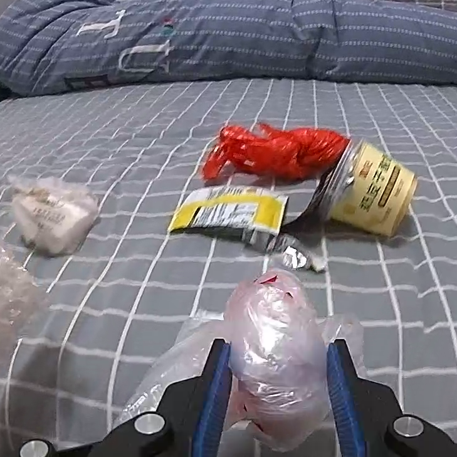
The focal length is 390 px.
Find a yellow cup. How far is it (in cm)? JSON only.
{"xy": [375, 201], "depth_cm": 31.9}
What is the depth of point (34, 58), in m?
0.86
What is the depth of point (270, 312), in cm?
11.0
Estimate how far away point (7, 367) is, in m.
0.24
